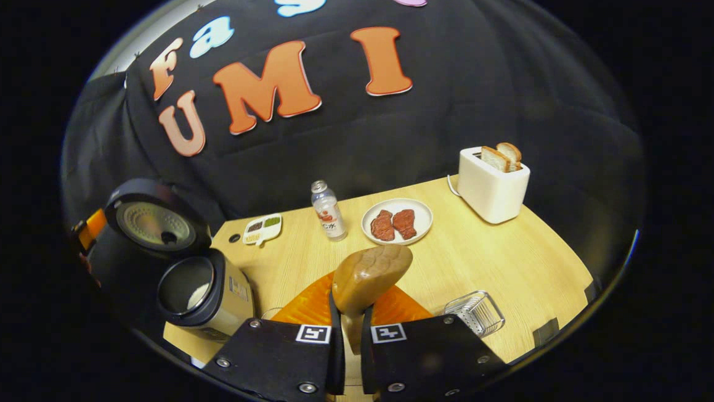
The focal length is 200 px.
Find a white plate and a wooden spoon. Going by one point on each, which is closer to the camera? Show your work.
White plate: at (392, 205), depth ≈ 62.9 cm
Wooden spoon: at (373, 268), depth ≈ 8.1 cm
Comparison: 8.1 < 62.9
Closer: wooden spoon
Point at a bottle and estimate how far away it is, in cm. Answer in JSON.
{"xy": [323, 197], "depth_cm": 49.6}
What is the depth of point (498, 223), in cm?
42.1
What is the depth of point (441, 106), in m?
0.634
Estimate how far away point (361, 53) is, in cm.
53.5
